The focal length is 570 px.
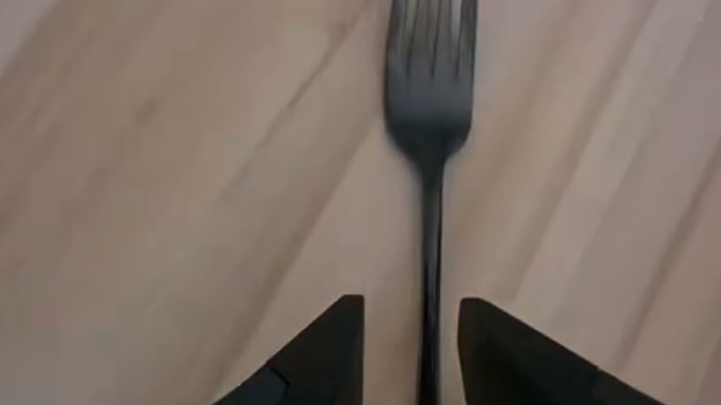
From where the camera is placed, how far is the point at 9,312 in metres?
0.14

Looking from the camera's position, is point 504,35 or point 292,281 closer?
point 292,281

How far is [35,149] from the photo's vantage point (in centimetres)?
14.5

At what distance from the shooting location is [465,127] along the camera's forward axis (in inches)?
6.05

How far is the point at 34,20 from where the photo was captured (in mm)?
153

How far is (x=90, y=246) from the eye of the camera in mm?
142

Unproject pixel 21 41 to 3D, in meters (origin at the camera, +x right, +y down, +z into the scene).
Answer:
(-0.088, -0.042, 0.151)

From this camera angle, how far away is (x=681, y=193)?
162 mm

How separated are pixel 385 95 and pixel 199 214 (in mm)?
58

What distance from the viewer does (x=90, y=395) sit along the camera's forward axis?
134 mm

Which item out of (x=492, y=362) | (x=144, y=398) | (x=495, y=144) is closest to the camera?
(x=492, y=362)

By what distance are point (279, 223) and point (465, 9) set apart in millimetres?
80

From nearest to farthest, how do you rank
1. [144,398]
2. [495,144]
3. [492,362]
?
[492,362], [144,398], [495,144]

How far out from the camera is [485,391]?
0.09 metres

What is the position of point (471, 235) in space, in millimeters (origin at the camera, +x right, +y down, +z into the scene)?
(30, 9, 153)

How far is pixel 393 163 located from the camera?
155 mm

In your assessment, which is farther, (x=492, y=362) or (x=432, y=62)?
(x=432, y=62)

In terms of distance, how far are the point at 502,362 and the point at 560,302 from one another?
0.08m

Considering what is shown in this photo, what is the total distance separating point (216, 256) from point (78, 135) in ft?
0.16

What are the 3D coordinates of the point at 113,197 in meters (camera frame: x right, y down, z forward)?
(-0.063, -0.001, 0.145)

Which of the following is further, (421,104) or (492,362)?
(421,104)

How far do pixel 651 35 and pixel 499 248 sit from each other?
83 millimetres

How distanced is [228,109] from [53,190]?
4.8cm
